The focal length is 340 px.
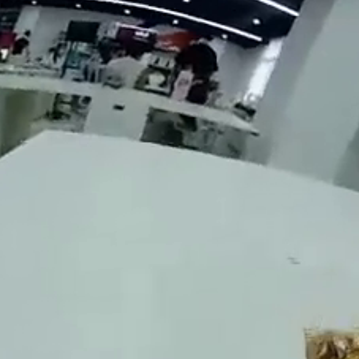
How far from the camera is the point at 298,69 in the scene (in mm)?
2440

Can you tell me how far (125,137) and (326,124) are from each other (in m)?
1.534

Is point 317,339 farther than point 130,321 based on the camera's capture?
No

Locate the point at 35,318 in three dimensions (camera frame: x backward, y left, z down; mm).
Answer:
(-225, 118, 91)

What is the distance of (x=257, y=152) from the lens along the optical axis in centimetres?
274.5

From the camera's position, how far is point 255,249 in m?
0.409

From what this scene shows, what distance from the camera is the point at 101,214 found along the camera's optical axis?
421 millimetres

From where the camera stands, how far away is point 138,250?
352 mm

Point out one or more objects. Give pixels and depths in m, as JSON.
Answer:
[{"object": "white bench", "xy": [81, 291], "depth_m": 0.268}]

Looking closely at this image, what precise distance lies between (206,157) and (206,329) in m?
0.665

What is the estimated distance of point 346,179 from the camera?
317.9 centimetres

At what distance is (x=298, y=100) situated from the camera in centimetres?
241.4

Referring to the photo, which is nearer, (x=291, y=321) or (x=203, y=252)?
(x=291, y=321)

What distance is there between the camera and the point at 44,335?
211 mm

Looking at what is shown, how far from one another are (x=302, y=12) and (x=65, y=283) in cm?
309.4

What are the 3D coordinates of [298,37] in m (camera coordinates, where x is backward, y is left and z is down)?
(-2.606, -0.883, -1.271)

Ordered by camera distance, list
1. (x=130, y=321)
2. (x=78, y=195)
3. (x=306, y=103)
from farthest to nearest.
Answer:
(x=306, y=103) > (x=78, y=195) > (x=130, y=321)

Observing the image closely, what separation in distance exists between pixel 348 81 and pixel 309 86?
35.0 centimetres
